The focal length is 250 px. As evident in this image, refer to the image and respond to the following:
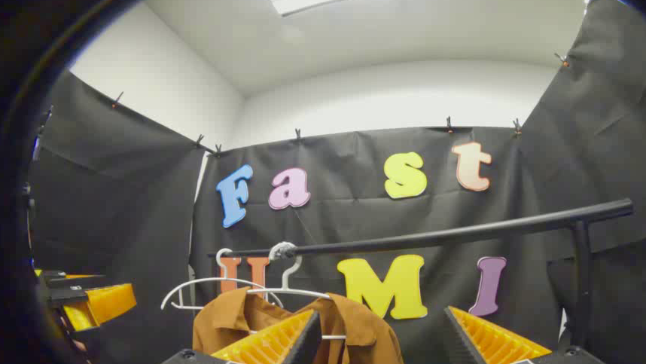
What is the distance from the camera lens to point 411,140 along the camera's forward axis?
3.957ft

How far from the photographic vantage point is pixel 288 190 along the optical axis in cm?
118.5

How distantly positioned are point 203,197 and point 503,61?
378.2cm

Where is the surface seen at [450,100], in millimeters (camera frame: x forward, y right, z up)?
(1955, 1146, 938)

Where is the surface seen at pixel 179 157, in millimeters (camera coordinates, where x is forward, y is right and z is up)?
(1193, -827, 187)

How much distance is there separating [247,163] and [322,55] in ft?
6.308

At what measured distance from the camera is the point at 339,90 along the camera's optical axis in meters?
2.354

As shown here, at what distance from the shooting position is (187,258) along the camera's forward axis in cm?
102.5

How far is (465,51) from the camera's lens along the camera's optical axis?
2247mm

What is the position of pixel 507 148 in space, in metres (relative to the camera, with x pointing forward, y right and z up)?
(1.024, 0.975, 0.258)

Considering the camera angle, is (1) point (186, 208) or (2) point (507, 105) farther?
(2) point (507, 105)

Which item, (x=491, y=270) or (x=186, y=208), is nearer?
(x=491, y=270)

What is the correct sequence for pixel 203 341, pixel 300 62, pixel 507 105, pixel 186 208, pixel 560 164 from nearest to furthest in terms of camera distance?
1. pixel 203 341
2. pixel 560 164
3. pixel 186 208
4. pixel 507 105
5. pixel 300 62

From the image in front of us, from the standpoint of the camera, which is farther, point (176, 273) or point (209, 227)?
point (209, 227)

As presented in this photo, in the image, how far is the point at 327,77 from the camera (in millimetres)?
2563

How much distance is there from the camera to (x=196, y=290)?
37.45 inches

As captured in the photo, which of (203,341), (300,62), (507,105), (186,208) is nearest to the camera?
(203,341)

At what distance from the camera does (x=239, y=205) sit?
122.6 centimetres

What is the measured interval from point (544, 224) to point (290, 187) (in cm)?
110.1

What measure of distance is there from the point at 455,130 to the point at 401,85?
4.276 ft

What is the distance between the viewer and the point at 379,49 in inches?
93.91

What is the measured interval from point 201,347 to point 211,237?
0.938 meters

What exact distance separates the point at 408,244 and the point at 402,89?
2.334 m
